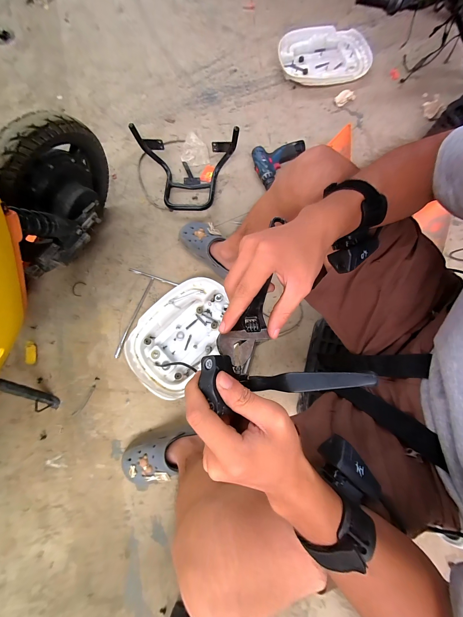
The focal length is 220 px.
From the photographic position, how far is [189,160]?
0.82 metres

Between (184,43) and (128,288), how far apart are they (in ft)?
3.60

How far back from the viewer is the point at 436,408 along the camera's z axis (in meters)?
0.27

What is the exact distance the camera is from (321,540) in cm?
19.6

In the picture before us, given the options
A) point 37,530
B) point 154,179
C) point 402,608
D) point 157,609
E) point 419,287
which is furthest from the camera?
point 154,179

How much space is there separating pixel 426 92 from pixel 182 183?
3.371 ft

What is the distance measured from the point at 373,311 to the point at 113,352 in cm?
68.3

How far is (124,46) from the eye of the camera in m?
0.94

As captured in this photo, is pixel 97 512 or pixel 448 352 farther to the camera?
pixel 97 512

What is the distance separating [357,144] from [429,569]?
1098 mm

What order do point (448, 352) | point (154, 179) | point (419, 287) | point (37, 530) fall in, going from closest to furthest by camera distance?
point (448, 352) → point (419, 287) → point (37, 530) → point (154, 179)

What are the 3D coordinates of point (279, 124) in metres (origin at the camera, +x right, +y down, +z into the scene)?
(0.188, -0.713, 0.863)

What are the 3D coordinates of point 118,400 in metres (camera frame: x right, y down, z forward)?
(-0.337, 0.274, 0.662)

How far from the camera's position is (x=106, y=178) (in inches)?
26.74

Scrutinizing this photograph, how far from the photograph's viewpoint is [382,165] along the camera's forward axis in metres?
0.26

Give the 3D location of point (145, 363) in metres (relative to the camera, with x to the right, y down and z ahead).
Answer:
(-0.259, 0.167, 0.668)

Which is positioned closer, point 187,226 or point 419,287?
point 419,287

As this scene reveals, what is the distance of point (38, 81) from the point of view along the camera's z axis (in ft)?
3.01

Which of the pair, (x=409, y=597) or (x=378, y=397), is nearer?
(x=409, y=597)

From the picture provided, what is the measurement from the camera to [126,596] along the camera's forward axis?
54.9cm

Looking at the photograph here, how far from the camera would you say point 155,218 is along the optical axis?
2.573 ft

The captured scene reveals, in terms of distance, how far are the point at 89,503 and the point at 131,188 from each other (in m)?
0.99

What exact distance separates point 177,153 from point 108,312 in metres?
0.64
